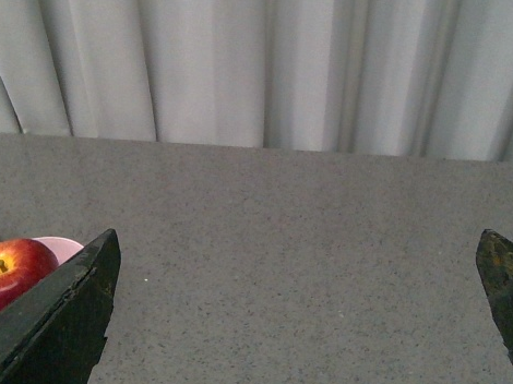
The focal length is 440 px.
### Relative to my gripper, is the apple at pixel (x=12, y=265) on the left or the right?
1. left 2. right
1

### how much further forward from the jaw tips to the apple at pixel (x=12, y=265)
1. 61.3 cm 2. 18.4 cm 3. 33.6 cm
2

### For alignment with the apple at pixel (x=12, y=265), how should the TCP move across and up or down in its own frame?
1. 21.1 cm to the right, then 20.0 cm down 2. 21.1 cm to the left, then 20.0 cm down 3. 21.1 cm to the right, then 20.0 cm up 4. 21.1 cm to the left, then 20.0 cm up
2

